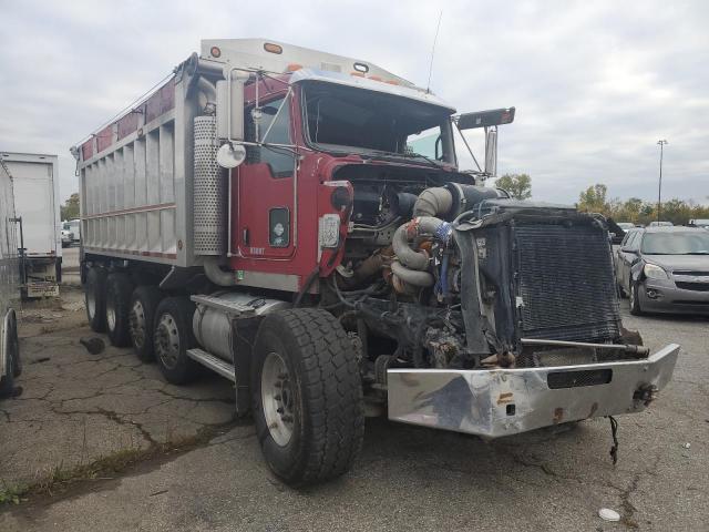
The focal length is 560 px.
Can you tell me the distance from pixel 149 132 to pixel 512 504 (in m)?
5.68

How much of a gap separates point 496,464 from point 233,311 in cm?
257

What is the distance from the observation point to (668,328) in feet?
30.5

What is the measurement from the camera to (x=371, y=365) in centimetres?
410

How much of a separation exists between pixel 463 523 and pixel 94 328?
8046mm

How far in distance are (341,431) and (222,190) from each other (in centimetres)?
305

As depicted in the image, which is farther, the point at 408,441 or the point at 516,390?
the point at 408,441

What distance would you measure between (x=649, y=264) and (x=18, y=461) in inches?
394

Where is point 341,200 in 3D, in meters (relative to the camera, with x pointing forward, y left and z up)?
(4.11, 0.09, 0.48)

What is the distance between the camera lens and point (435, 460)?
4.17 metres

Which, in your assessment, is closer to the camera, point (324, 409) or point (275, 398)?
point (324, 409)

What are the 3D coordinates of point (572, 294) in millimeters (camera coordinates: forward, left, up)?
(3639, -1408, -183)

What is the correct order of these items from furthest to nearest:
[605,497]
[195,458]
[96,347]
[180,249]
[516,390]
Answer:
[96,347] → [180,249] → [195,458] → [605,497] → [516,390]

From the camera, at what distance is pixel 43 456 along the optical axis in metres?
4.34

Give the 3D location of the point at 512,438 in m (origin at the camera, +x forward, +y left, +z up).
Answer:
(4.34, -1.22, -1.33)

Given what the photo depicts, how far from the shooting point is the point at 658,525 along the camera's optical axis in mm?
3238

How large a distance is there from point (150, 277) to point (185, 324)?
6.45 feet

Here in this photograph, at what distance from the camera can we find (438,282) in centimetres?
366

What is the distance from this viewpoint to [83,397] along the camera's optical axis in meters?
5.87

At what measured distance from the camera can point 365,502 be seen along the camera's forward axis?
3547 millimetres

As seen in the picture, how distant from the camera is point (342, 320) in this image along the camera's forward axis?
4422 millimetres

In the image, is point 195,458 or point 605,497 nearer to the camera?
point 605,497

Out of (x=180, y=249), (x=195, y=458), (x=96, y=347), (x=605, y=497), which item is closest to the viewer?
(x=605, y=497)
